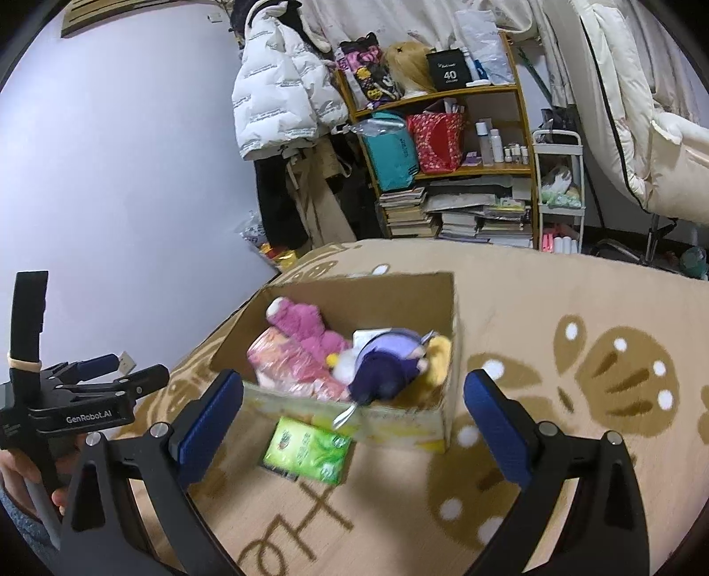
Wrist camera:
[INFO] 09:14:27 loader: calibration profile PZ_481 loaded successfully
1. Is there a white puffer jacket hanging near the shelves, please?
Yes, a white puffer jacket is hanging beside the shelves.
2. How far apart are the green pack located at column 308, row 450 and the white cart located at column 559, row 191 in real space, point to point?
109.4cm
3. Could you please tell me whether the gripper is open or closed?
The gripper is open.
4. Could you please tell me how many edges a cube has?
A cube has 12 edges.
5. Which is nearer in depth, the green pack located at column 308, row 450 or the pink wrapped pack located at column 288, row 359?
the green pack
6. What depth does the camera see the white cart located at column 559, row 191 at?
74.8cm
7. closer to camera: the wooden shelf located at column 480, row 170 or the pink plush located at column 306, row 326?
the pink plush
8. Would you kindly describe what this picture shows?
An open gripper faces a cardboard box of plush toys and a pink wrapped pack on a beige patterned blanket, with a green packet in front of the box and a hanging white jacket and cluttered shelves behind.
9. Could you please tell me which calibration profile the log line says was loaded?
The log line says that profile PZ_481 was loaded.
